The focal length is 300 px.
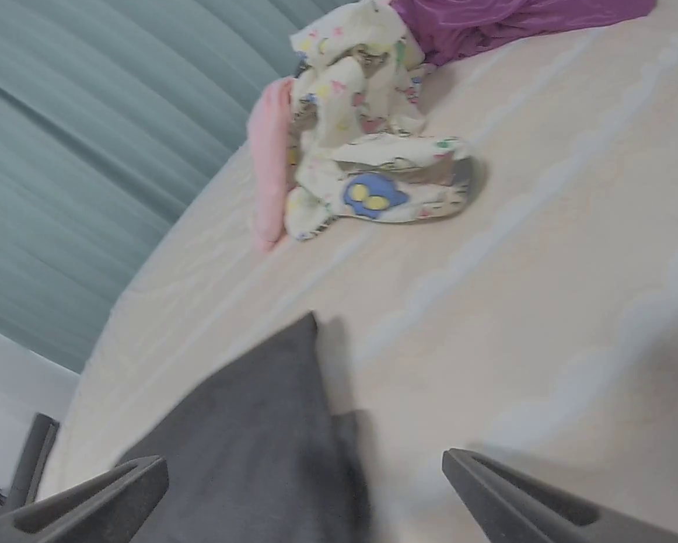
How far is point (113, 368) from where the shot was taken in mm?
550

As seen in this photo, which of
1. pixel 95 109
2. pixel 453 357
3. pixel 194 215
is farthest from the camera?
pixel 95 109

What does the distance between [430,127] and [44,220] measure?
6.503 feet

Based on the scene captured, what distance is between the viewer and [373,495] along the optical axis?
0.336ft

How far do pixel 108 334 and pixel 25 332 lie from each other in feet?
5.31

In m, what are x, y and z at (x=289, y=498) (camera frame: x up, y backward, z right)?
(-0.094, -0.104, -0.019)

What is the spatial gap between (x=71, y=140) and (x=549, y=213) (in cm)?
180.0

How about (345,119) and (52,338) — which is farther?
(52,338)

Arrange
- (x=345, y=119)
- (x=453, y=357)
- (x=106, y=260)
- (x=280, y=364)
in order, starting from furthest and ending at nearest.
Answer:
1. (x=106, y=260)
2. (x=345, y=119)
3. (x=280, y=364)
4. (x=453, y=357)

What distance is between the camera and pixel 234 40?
3.662 feet

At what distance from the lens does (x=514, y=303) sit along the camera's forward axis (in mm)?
117

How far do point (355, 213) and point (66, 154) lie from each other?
1720 millimetres

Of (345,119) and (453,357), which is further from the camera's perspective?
(345,119)

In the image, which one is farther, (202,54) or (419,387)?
(202,54)

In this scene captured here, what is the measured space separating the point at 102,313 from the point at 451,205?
224.1 centimetres

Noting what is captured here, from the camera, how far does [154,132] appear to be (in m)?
1.22

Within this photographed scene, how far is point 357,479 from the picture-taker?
111 millimetres

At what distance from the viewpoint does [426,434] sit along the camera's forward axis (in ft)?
0.35

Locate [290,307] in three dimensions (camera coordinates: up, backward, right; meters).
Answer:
(-0.027, -0.218, -0.035)

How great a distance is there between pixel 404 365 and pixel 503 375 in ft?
0.15

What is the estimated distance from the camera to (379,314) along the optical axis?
16.1 centimetres

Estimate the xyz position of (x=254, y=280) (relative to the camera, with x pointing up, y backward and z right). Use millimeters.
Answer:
(-8, -286, -82)

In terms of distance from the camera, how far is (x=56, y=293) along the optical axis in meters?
1.46
